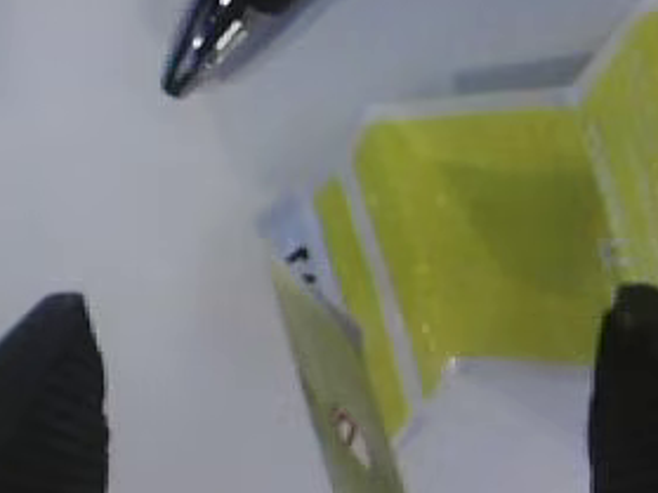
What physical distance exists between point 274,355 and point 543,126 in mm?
57

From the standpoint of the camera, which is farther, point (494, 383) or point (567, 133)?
point (494, 383)

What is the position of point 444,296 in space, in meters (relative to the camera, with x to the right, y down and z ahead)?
(0.013, 0.006, 0.136)

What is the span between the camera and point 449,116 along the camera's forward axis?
12.6 cm

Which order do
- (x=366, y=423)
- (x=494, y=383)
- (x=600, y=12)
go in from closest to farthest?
(x=366, y=423) → (x=600, y=12) → (x=494, y=383)

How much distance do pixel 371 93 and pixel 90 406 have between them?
0.051 meters

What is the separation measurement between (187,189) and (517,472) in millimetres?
61

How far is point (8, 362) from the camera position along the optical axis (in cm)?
10.2

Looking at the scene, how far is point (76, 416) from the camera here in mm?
110

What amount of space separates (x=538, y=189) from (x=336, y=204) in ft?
0.073

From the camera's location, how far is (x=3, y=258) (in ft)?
0.515

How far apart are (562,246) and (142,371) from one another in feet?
0.214

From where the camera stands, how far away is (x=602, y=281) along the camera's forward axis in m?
0.129

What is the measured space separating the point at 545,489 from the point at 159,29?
8.4cm

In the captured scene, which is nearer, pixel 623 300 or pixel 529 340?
pixel 623 300

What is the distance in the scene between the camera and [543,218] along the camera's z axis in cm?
12.6

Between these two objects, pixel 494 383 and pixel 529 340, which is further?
pixel 494 383

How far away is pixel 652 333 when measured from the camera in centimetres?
10.5

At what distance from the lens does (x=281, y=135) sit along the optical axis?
0.145 meters

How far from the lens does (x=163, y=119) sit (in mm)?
145

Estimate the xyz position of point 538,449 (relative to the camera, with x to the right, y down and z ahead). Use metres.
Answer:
(0.029, 0.028, 0.165)

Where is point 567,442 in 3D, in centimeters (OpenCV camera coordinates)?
(3.3, 2.6, 16.4)

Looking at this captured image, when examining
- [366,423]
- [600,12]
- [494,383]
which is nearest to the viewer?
[366,423]
